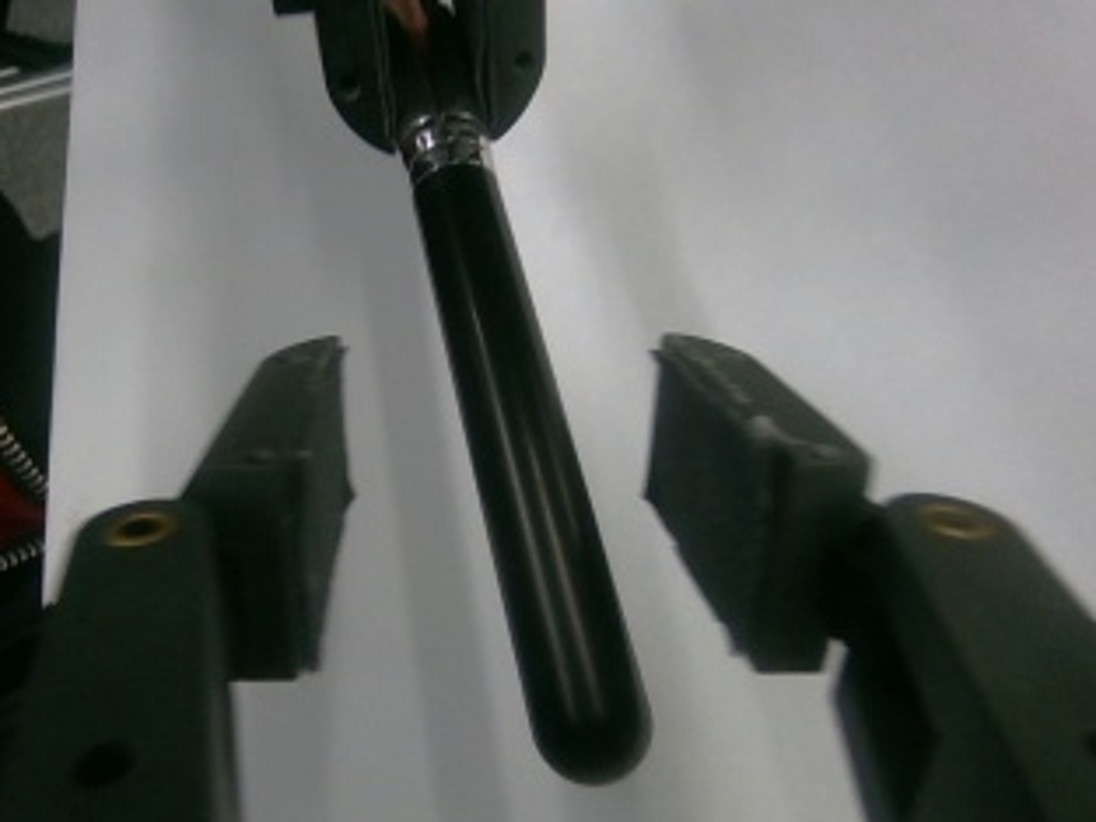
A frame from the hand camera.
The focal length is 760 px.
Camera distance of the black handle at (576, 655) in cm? about 7.7 centimetres
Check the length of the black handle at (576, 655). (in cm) about 7.4 centimetres
